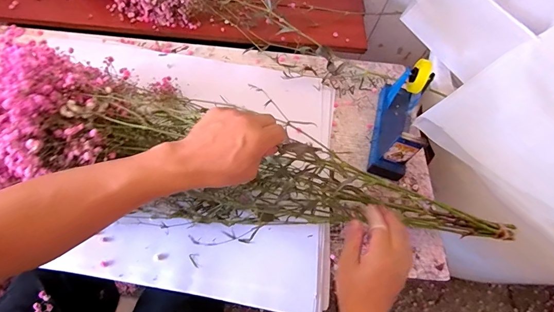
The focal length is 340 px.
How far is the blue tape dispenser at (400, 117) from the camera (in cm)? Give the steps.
Edges: (417, 60), (399, 180)
True size ~ 22.3 cm
Size in the image = sqrt((417 - 399)**2 + (180 - 60)**2) = 121 px
Depth = focal length * true size / size in the image = 340 * 22.3 / 121 = 62.7 cm
